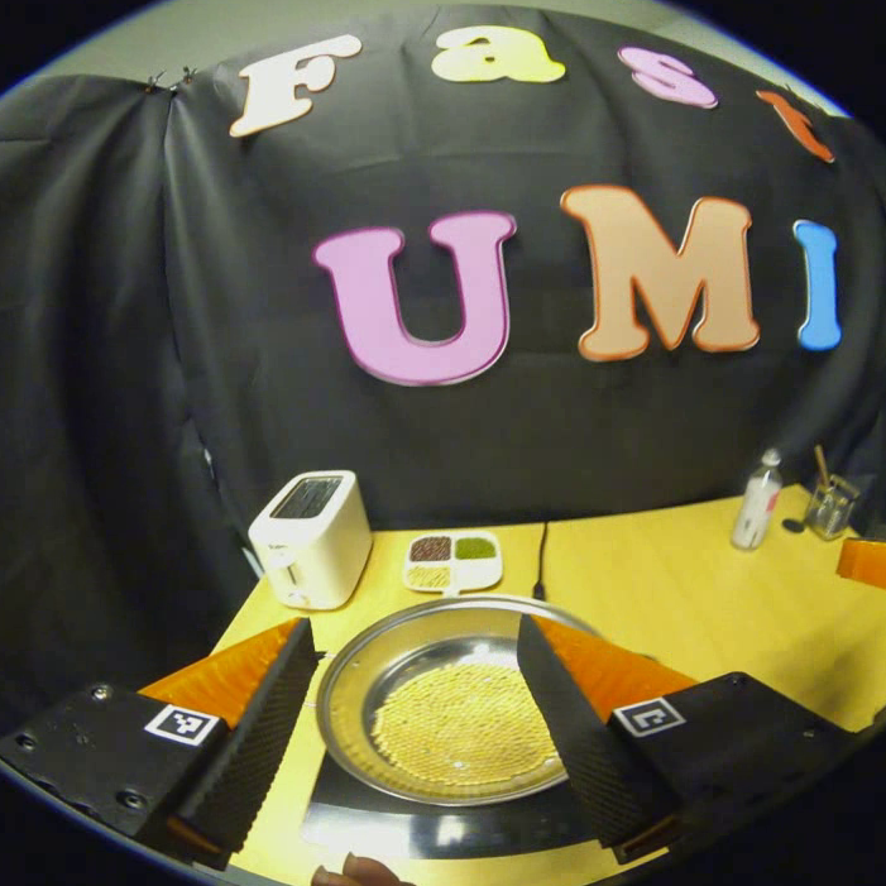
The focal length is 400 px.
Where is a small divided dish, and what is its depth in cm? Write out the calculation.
Location: (451, 560)
Edges: (405, 563), (501, 563)
Apparent size = 501 − 405 = 96 px
Actual size ≈ 15.4 cm
Depth = focal length × actual size ÷ apparent size = 400 × 15.4 ÷ 96 = 64.2 cm
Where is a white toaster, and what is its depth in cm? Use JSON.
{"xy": [311, 537], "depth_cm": 49.8}
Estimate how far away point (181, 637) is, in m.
0.631
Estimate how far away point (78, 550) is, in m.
0.457
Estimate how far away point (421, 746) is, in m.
0.279
